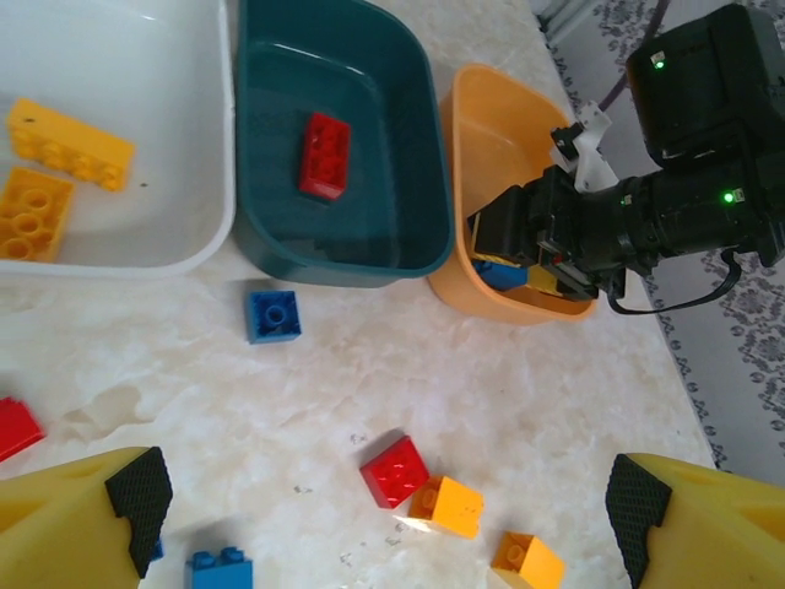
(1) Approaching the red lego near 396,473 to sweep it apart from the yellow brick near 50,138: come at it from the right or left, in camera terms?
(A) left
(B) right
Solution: A
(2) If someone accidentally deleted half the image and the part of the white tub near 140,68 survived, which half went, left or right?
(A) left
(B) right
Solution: B
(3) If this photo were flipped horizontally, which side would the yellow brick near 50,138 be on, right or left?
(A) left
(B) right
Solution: B
